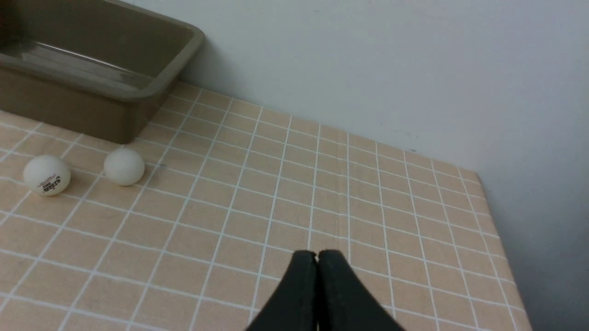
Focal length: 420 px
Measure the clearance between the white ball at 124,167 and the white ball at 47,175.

0.033m.

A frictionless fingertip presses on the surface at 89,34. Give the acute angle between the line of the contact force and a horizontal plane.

3 degrees.

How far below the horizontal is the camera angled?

37 degrees.

